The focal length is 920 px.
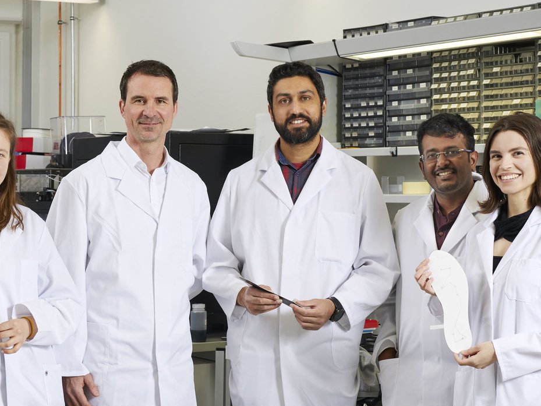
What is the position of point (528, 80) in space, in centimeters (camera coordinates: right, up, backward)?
(88, 42, -321)

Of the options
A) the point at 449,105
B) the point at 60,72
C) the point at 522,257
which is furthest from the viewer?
the point at 60,72

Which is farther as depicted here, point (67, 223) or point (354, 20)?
point (354, 20)

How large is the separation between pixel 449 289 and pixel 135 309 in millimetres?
847

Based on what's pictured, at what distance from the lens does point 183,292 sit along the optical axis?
2590 mm

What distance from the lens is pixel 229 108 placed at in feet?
16.5

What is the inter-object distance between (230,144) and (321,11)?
2.98 ft

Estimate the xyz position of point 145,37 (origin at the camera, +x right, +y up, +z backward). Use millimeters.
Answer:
(-791, 1047, -5859)

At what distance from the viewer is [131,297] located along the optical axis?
2495 millimetres

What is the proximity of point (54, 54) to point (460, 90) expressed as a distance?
14.0 ft

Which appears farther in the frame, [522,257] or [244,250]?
[244,250]

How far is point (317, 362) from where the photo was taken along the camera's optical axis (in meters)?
2.58

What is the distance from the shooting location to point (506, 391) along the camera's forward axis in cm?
219

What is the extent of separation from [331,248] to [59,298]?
2.58ft

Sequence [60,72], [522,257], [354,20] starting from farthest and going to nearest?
[60,72]
[354,20]
[522,257]

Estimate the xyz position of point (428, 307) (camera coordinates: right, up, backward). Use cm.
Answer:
(42, -27, -244)

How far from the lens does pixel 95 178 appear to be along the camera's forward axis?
8.48ft

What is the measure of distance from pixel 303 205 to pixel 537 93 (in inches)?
40.7

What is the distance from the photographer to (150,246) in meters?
2.55

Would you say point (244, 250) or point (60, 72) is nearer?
point (244, 250)

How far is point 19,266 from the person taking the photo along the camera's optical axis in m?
2.19

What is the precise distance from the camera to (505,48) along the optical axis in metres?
3.29

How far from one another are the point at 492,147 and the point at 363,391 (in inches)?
44.0
